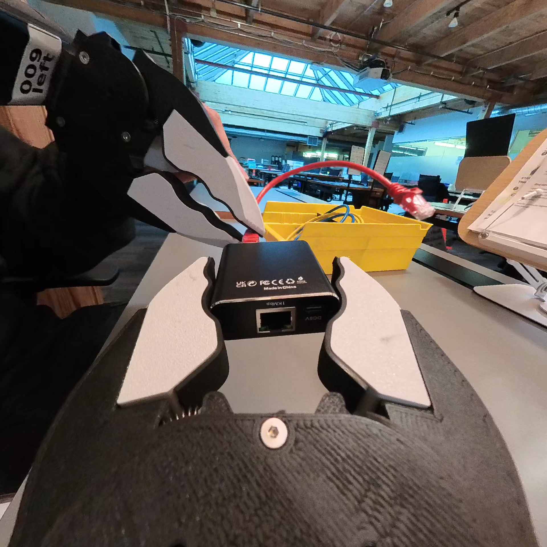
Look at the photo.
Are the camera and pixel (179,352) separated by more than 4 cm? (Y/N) Y
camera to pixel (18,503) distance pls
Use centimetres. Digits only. 12.2
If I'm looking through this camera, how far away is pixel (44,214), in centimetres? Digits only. 25.6
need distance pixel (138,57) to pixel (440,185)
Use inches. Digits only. 194.8
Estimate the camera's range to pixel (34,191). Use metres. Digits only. 0.253
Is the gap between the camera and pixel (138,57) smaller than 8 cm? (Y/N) N
